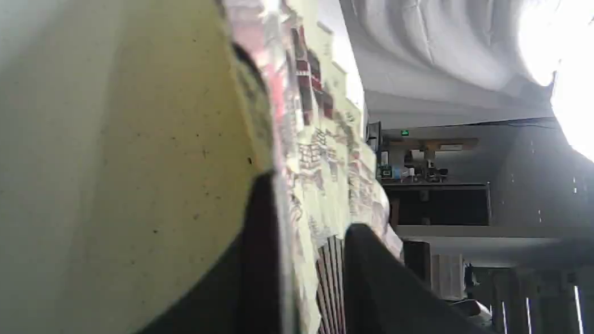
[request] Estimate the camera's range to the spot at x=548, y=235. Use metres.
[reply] 5.608 metres
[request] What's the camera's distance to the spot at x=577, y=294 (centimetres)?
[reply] 557.6 centimetres
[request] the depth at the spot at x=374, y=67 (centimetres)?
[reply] 245.1 centimetres
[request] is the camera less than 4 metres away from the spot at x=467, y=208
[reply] no
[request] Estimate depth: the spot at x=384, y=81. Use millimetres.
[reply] 2605 millimetres
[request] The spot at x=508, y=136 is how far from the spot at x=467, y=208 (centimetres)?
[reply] 105.5 centimetres
